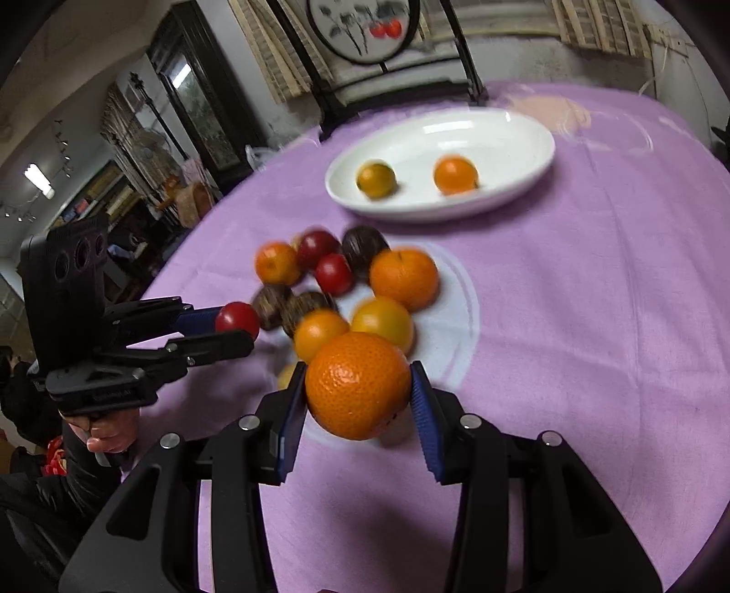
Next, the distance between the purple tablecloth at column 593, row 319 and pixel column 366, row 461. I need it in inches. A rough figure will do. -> 6 inches.
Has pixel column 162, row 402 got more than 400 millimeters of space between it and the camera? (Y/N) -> N.
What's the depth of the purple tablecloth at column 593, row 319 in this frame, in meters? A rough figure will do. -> 0.12 meters.
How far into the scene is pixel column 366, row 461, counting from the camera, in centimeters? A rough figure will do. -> 13 centimeters.
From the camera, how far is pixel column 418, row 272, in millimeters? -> 166 millimeters.
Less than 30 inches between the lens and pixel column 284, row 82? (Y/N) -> N.
